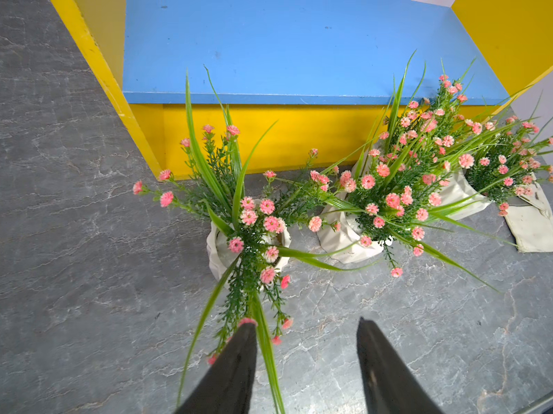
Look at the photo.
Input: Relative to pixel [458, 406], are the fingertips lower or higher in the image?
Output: higher
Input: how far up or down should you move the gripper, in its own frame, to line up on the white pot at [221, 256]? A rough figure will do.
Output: 0.06 meters down
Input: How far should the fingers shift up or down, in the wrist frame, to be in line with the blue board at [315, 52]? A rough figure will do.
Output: 0.11 meters up
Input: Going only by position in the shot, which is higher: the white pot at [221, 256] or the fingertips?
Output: the white pot at [221, 256]
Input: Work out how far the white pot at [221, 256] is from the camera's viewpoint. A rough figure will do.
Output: 0.22 meters
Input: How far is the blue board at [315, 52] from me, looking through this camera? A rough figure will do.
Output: 0.27 meters
